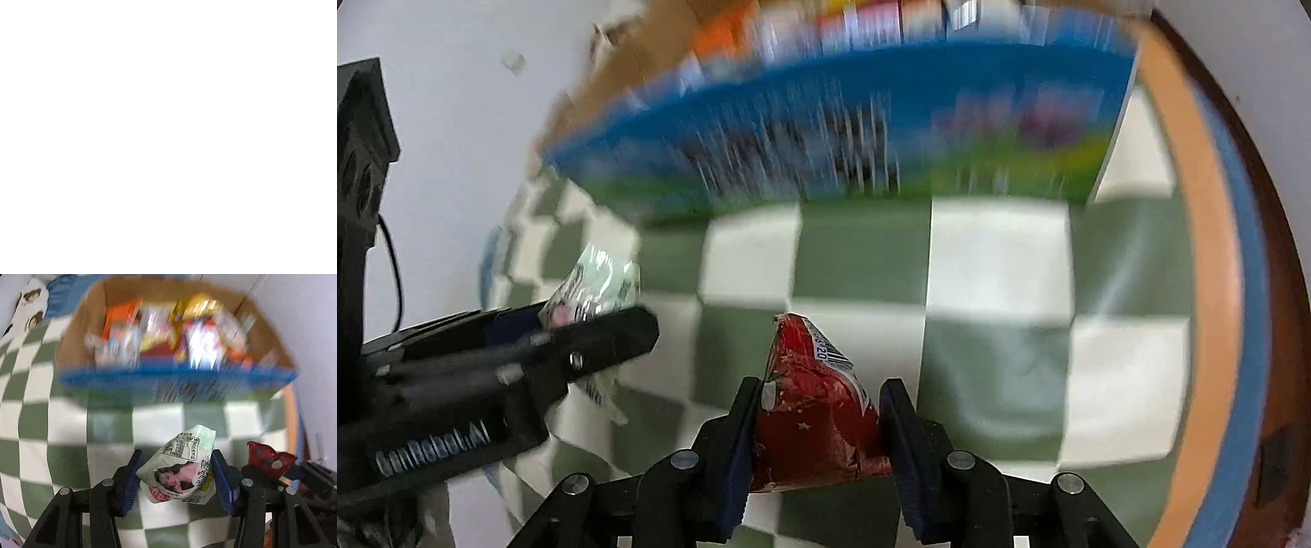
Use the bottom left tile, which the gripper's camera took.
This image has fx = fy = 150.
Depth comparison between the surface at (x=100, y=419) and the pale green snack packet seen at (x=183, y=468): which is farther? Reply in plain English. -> Given the surface at (x=100, y=419) and the pale green snack packet seen at (x=183, y=468), the farther one from the lens is the surface at (x=100, y=419).
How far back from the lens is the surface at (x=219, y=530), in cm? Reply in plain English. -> Along the camera's viewing axis, the surface at (x=219, y=530) is 21.0 centimeters out.
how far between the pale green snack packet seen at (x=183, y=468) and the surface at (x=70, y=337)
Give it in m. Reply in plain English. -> The real-world distance between the pale green snack packet seen at (x=183, y=468) and the surface at (x=70, y=337) is approximately 0.184 meters.
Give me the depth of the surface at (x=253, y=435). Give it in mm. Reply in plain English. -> The surface at (x=253, y=435) lies at roughly 252 millimeters from the camera.
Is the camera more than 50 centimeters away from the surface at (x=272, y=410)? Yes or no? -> no
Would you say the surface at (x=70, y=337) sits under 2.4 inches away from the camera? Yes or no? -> no
